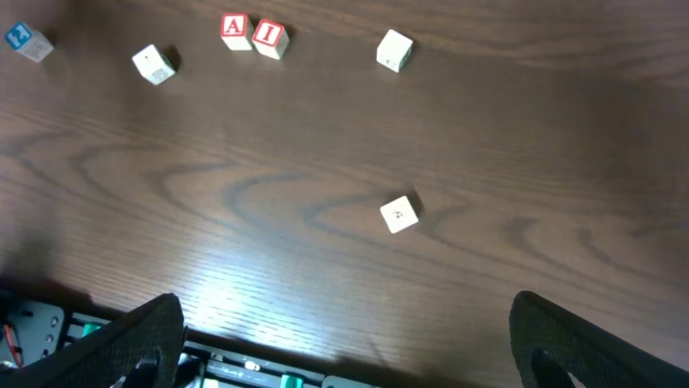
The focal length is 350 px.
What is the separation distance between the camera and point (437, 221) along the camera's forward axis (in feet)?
1.303

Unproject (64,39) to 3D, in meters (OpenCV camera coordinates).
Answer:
(-0.372, -0.205, 0.464)

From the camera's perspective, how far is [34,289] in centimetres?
42.7

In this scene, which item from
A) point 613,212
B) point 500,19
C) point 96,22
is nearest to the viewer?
point 613,212

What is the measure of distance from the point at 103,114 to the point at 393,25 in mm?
386

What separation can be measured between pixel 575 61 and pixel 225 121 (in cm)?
42.4

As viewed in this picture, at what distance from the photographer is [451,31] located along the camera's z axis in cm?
42.3

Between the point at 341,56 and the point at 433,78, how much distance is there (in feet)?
0.375

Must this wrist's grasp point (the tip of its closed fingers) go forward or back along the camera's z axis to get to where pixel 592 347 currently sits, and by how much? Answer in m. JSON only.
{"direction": "back", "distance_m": 0.030}

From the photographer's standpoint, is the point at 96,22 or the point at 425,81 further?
the point at 96,22

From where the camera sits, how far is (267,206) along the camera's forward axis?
1.362 feet

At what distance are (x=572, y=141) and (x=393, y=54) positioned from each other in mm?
227

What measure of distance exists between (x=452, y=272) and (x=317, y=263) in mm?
153

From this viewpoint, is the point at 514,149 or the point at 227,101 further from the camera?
the point at 227,101

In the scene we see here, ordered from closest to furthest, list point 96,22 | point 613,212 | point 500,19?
point 613,212 → point 500,19 → point 96,22

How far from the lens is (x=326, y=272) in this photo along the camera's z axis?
40.1 centimetres

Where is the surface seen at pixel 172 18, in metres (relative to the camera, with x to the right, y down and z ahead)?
(-0.221, -0.228, 0.455)

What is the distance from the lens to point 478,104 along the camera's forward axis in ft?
1.343

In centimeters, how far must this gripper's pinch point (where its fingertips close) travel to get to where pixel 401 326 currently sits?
32.1

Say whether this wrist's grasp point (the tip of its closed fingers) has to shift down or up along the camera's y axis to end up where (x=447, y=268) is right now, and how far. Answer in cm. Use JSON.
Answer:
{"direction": "down", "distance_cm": 5.1}

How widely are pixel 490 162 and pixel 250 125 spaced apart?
288 millimetres

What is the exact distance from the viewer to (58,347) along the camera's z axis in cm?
38.9

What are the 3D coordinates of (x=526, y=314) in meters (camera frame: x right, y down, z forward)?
(0.046, 0.030, 0.086)

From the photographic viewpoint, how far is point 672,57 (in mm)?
397

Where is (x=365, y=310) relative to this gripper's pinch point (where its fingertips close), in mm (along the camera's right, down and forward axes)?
(27, 98, 297)

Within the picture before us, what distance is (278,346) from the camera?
15.57 inches

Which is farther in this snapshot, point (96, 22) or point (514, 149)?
point (96, 22)
